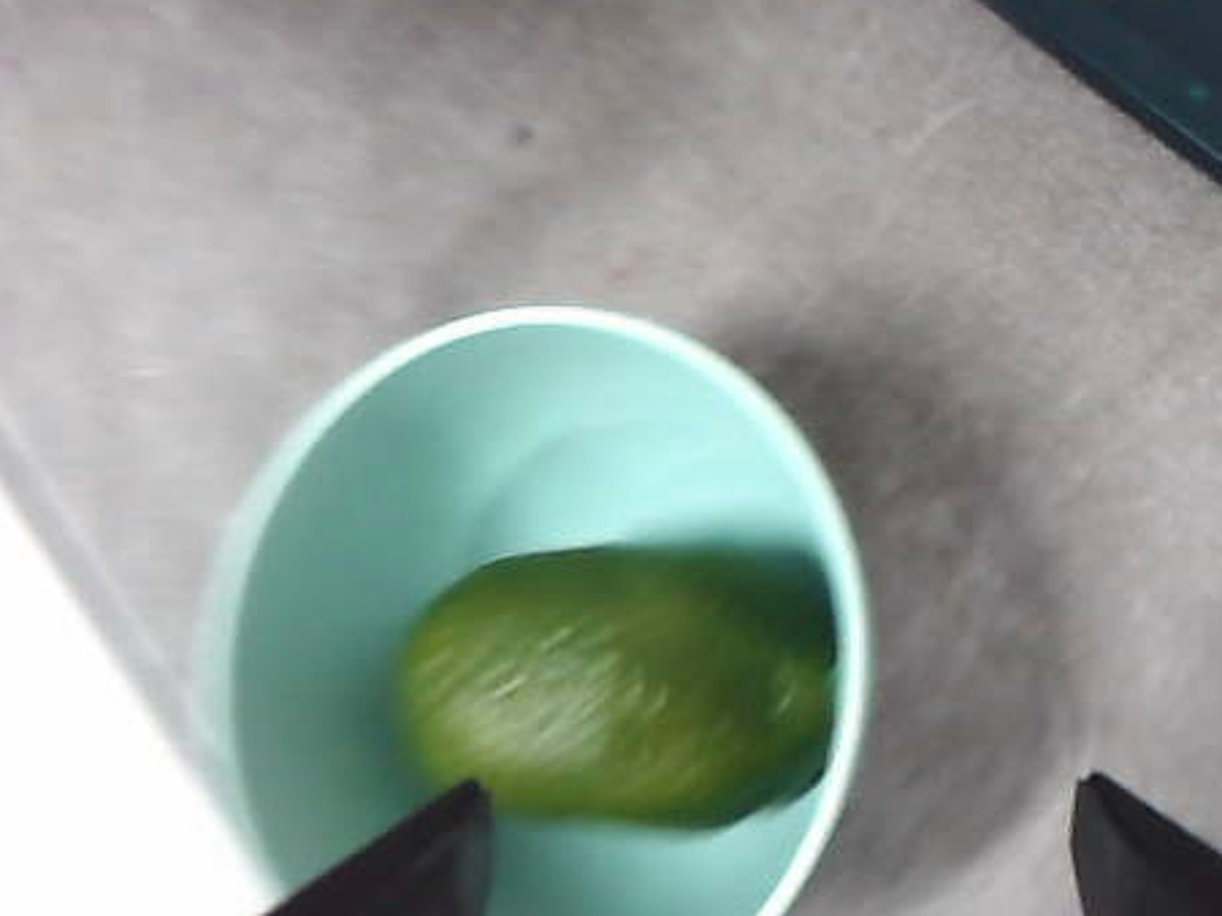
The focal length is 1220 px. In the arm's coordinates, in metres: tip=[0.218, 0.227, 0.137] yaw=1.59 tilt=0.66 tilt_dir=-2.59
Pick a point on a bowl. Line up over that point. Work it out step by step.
Bowl: pixel (364, 532)
Spot straight below the gripper: (997, 792)
Offset right in the image ≈ -0.109 m
Offset up in the image ≈ 0.047 m
Image right, in the arm's axes = (cos(yaw), sin(yaw)) = (cos(1.59), sin(1.59)) = (-0.019, 1.000)
Image up, in the arm's axes = (-sin(yaw), cos(yaw)) = (-1.000, -0.019)
Move = offset right × image right + offset up × image up = -0.109 × (-0.019, 1.000) + 0.047 × (-1.000, -0.019) = (-0.045, -0.110) m
Target = tip + move = (0.218, 0.227) + (-0.045, -0.110) = (0.173, 0.117) m
Distance to move = √((-0.045)² + (-0.110)²) = 0.119 m
Lined up already (within 0.02 m)? 0.119 ≥ 0.02, so no
